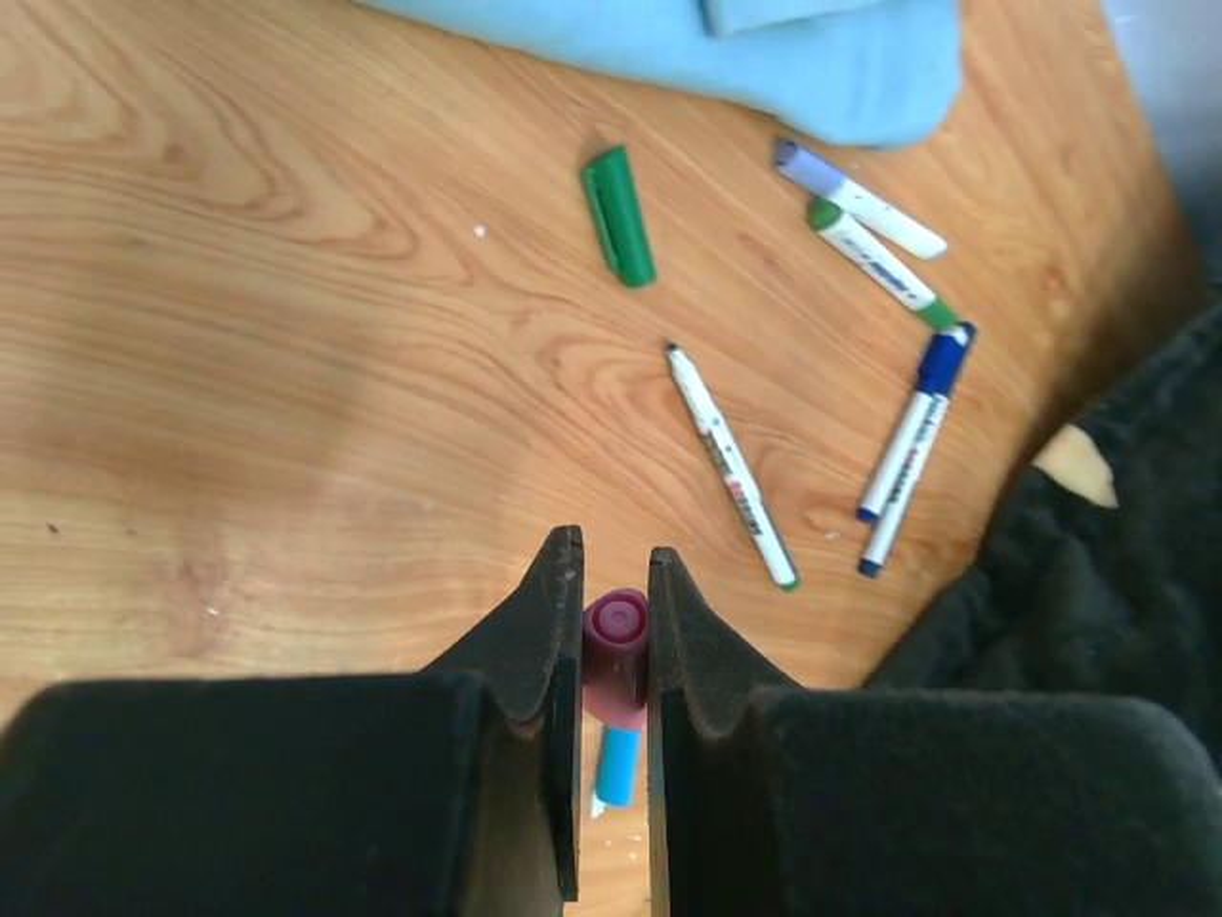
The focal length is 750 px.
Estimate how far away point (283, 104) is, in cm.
16.9
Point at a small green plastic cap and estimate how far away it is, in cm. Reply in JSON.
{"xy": [821, 214], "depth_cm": 29.3}
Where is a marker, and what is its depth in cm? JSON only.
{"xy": [711, 425], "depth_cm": 27.1}
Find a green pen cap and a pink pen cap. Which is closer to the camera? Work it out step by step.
Green pen cap: at (608, 176), depth ≈ 22.0 cm
Pink pen cap: at (617, 619), depth ≈ 12.3 cm
Depths: 12.3 < 22.0
Answer: pink pen cap
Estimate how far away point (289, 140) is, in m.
0.171
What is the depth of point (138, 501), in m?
0.165
